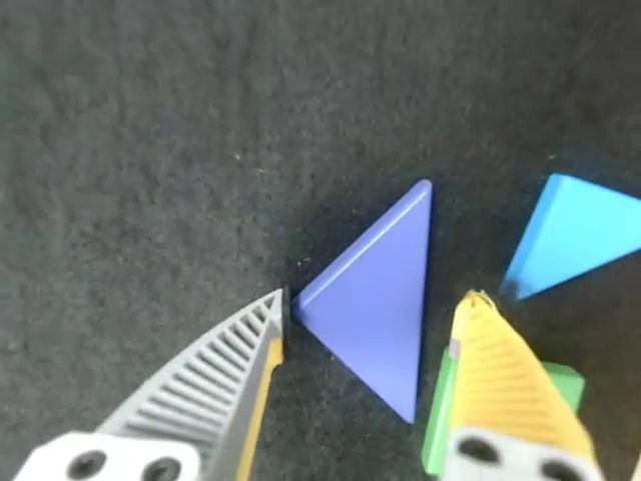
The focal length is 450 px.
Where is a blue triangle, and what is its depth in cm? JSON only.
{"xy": [362, 308], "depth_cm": 11.4}
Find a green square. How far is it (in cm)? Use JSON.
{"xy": [568, 381], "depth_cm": 11.7}
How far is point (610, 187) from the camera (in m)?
0.114
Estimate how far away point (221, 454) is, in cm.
7.6
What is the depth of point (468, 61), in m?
0.110
